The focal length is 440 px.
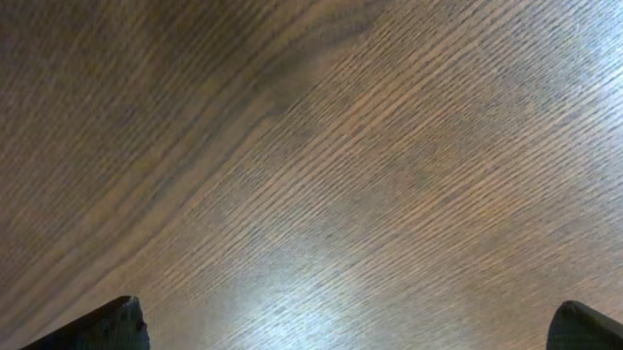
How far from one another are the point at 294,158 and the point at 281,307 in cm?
8.9

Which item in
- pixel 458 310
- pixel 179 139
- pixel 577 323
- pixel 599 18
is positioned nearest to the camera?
pixel 577 323

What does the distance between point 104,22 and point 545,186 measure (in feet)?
0.58

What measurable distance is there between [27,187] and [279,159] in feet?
0.39

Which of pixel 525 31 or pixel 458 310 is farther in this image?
pixel 458 310

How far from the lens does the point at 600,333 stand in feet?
0.24

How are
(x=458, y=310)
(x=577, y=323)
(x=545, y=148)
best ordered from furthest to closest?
(x=458, y=310) → (x=545, y=148) → (x=577, y=323)

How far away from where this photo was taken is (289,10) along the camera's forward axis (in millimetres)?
145

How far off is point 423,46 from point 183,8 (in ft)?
0.27

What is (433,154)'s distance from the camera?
0.17 meters

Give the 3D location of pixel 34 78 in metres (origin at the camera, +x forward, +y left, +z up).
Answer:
(0.173, 0.105, 0.037)

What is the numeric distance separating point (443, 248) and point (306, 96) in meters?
0.09

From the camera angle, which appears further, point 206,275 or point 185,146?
point 206,275

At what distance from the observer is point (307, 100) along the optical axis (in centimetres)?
16.2

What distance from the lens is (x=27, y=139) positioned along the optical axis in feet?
0.62

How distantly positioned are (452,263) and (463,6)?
11.2 cm

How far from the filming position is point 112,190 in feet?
0.65

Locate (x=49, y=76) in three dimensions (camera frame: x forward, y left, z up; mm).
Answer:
(172, 99, 38)

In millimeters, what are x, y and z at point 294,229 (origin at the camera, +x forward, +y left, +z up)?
(196, 7, -24)

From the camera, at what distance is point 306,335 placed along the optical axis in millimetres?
234

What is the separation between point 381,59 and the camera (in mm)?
149

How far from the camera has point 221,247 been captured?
0.679ft
